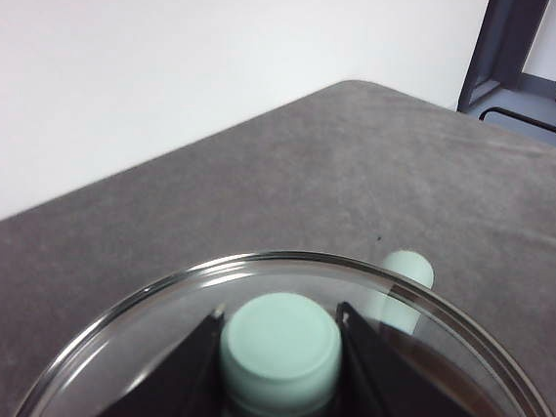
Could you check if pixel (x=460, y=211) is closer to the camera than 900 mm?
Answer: yes
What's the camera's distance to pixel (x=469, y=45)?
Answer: roughly 1230 mm
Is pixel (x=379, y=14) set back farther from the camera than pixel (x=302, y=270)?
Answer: yes
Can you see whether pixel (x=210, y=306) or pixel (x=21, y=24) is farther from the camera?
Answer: pixel (x=21, y=24)
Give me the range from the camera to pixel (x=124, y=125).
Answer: roughly 527 mm
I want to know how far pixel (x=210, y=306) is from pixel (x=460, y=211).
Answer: roughly 433 mm
